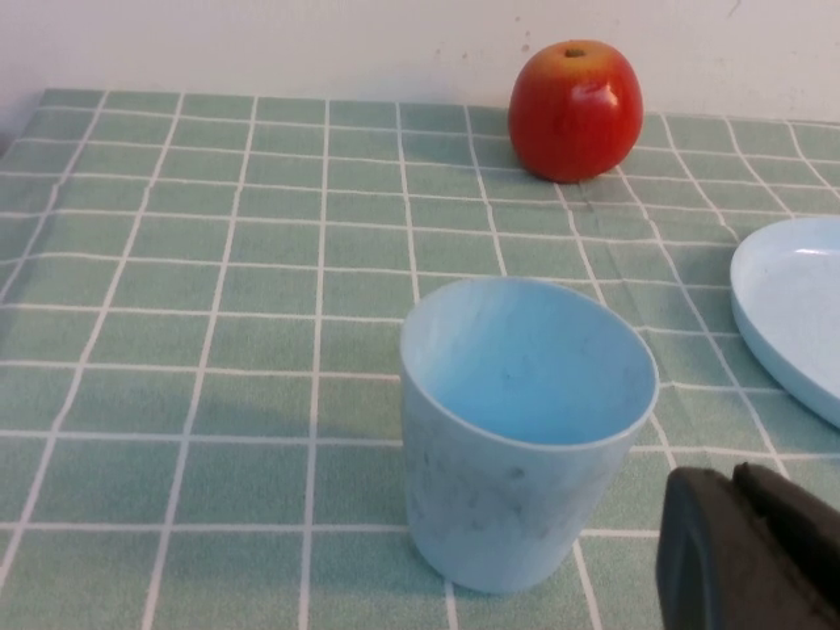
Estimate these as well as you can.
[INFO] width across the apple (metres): 0.079
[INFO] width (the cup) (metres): 0.067
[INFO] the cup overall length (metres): 0.101
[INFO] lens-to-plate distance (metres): 0.400
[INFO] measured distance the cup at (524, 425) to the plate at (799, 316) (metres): 0.194
